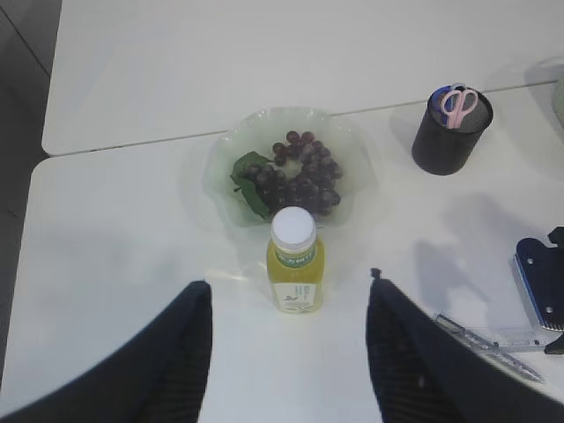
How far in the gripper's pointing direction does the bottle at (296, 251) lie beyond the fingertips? 25.0cm.
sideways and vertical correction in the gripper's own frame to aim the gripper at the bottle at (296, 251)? Right by 0.9cm; down by 11.6cm.
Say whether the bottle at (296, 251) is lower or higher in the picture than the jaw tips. Higher.
